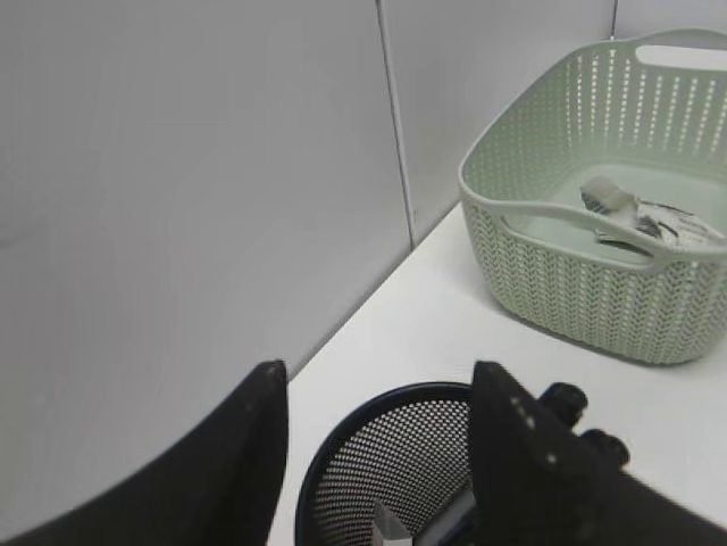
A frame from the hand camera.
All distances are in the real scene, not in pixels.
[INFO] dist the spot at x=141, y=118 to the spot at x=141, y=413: 131 millimeters
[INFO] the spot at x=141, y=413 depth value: 255 millimeters
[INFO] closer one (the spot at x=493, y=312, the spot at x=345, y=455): the spot at x=345, y=455
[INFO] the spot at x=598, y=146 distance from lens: 441 millimeters
